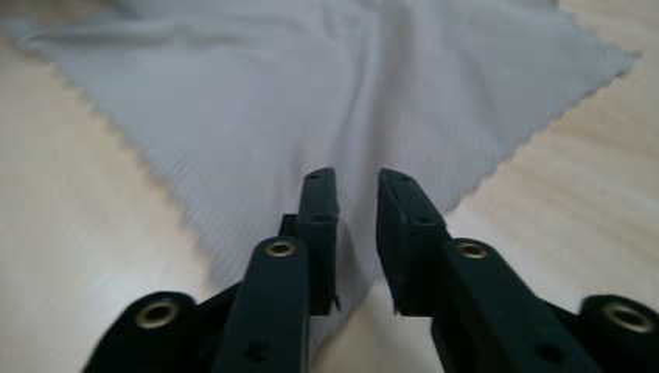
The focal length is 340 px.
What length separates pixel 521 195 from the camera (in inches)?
5.69

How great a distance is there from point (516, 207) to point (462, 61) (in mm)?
91

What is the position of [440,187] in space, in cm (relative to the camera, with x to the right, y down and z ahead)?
(4.8, 0.0, 14.6)

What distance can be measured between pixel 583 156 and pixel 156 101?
0.682ft

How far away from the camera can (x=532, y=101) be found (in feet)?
0.566

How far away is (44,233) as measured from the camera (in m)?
0.133

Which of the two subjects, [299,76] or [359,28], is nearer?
[299,76]

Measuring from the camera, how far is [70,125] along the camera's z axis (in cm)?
16.2

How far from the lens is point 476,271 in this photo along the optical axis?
0.064 meters

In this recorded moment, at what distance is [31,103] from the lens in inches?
6.62

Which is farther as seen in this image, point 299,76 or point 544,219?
point 299,76

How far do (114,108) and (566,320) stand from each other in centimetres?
19.5

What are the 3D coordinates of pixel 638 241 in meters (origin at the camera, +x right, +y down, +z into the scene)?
(0.124, 0.022, 0.134)

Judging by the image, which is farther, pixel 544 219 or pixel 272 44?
pixel 272 44

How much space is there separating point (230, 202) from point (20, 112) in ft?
0.397

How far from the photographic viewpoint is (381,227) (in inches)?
3.60

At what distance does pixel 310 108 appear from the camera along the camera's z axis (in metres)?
0.168

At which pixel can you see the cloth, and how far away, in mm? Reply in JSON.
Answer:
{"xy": [310, 94], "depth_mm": 173}
